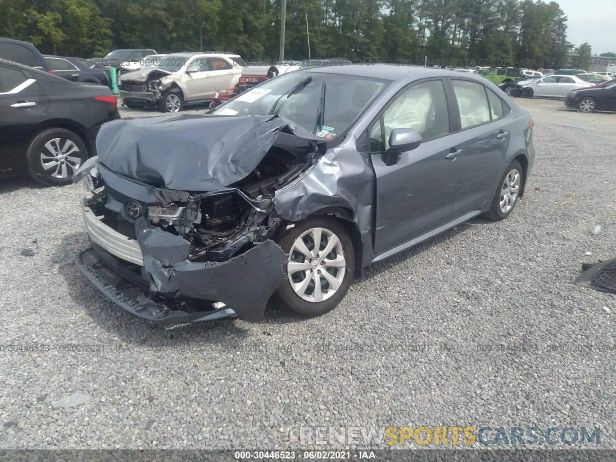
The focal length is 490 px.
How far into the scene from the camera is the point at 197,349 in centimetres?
311

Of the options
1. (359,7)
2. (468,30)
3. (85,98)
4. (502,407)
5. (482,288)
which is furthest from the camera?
(468,30)

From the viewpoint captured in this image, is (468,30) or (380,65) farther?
(468,30)

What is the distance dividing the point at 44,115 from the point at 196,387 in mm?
4784

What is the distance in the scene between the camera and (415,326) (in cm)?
347

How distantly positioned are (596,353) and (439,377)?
1160mm

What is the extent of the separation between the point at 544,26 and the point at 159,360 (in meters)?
81.6

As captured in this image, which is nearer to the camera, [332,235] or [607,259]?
[332,235]

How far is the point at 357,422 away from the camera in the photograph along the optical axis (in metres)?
2.58

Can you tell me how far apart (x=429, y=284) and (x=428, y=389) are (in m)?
1.39

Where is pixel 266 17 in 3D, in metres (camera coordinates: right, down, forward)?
(-3.60, -18.45, 42.28)

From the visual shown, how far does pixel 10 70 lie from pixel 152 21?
33.1 meters

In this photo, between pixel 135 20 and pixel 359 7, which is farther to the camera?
pixel 359 7

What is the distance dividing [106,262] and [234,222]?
1.03 meters

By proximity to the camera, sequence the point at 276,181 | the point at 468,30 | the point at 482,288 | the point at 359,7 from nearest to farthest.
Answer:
the point at 276,181 < the point at 482,288 < the point at 359,7 < the point at 468,30

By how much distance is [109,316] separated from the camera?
344 centimetres

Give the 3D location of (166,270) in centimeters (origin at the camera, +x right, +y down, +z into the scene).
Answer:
(-82, 23, 283)

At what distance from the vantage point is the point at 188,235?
305 cm

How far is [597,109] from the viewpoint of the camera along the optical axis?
1948 centimetres

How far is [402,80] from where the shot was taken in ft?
13.4

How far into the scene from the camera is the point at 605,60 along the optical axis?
71438 millimetres

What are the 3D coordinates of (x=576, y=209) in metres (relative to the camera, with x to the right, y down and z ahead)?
(3.44, -0.28, 6.27)

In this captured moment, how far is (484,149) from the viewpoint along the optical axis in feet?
15.7
